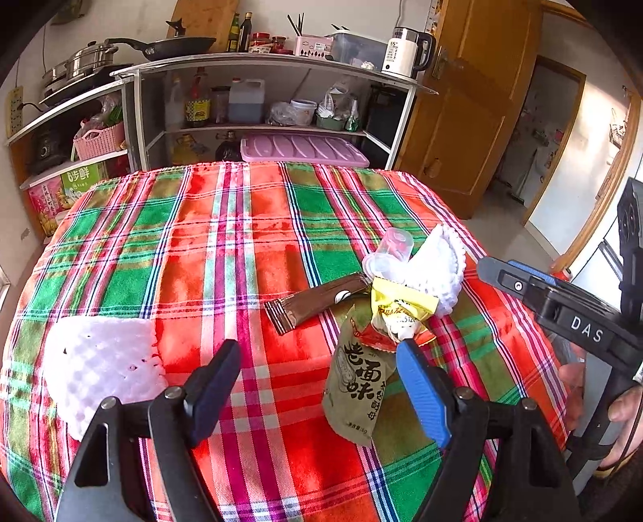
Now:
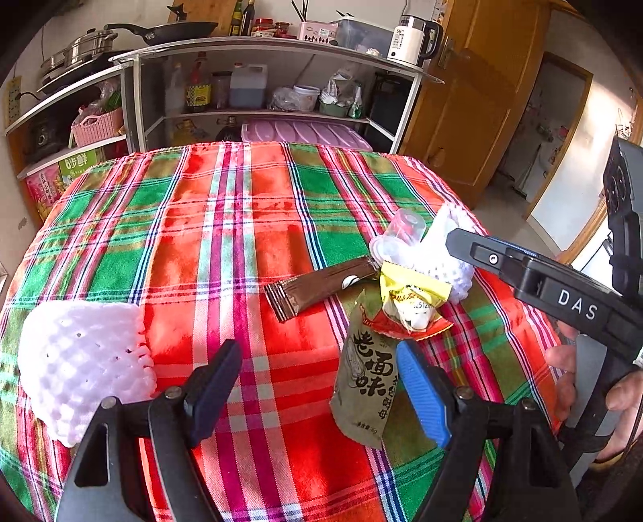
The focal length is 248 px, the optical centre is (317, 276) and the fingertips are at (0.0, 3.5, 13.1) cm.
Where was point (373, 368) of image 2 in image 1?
[363, 375]
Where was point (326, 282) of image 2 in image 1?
[320, 297]
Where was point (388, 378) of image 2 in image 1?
[376, 383]
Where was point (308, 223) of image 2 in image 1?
[304, 243]
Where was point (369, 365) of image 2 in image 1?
[359, 372]
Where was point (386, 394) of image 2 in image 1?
[375, 398]
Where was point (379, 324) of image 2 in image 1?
[368, 336]
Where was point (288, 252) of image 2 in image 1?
[286, 271]
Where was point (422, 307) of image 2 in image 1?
[408, 321]
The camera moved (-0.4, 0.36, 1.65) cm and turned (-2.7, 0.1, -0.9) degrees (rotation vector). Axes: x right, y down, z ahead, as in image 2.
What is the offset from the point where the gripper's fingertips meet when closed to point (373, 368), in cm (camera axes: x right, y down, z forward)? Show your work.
Match in image 1: (363, 375)
Lens distortion: small
With the camera's turn undone = (363, 375) rotated by (2.7, -0.1, 0.9) degrees = (360, 362)
Parallax in x = 360 - 373 = -13 px
Pixels from centre = 360 - 317 = 43 px
Depth = (focal length * move right - pixels from centre * move ahead) / parallax = (248 * (-0.4) - 43 * 1.65) / (-13) = (-99.2 - 70.95) / (-13) = -170.15 / (-13) = 13.1 cm
Right of the camera: about 3.2 cm
Down from the camera: about 5.2 cm
From the fingertips = (right, down, depth) - fingertips = (3.2, 5.2, 13.1) - (0.0, 3.5, 13.1) = (3.2, 1.7, 0.0) cm
Is that point where the fingertips would close? maybe
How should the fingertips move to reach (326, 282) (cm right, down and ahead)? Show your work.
Match in image 1: (320, 297)
Lens distortion: small
With the camera's turn undone = (320, 297) rotated by (2.7, -0.1, 0.9) degrees = (319, 285)
Parallax in x = 319 - 326 = -7 px, too small to triangulate
Estimated depth: about 16.3 cm
Right of the camera = (x - centre x) * depth / focal length = (326 - 317) * 16.3 / 248 = 0.6 cm
Down from the camera = (y - centre y) * depth / focal length = (282 - 276) * 16.3 / 248 = 0.4 cm
From the fingertips = (right, down, depth) - fingertips = (0.6, 0.4, 16.3) - (0.0, 3.5, 13.1) = (0.6, -3.1, 3.2) cm
Is that point where the fingertips would close? no
